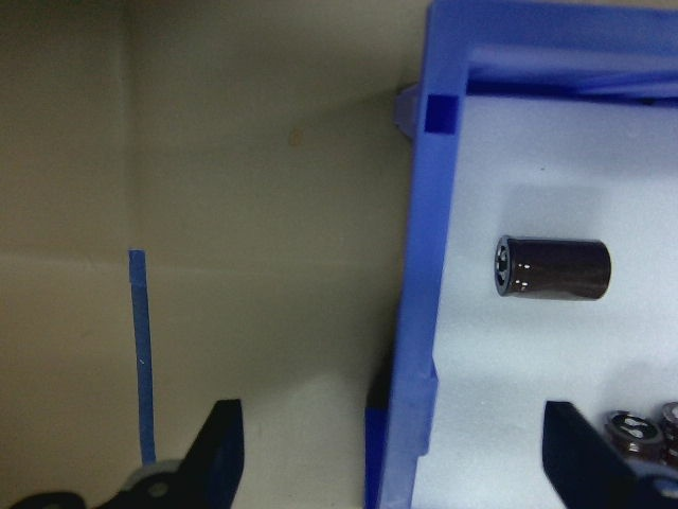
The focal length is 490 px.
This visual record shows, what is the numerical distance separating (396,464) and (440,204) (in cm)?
8.9

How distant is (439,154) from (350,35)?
5.18 inches

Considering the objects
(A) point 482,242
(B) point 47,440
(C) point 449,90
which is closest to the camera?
(C) point 449,90

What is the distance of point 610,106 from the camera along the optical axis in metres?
0.238

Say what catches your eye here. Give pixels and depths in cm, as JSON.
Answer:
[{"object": "dark cylinder", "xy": [554, 267], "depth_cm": 22.8}]

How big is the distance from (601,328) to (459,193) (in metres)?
0.109

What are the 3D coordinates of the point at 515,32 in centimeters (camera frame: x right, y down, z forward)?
(4.4, -5.7, 12.6)

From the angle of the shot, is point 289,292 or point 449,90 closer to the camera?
point 449,90

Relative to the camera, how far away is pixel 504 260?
0.785 ft

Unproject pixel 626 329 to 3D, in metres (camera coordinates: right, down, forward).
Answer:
(0.154, 0.040, 0.267)

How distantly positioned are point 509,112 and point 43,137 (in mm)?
238

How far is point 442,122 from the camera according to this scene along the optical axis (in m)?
0.133

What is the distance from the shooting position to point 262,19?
0.236 m

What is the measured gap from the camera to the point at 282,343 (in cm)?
27.9

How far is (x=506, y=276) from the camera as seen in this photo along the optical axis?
0.765ft

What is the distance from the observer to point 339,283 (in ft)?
0.880

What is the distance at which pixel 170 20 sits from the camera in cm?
23.8

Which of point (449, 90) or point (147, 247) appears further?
point (147, 247)
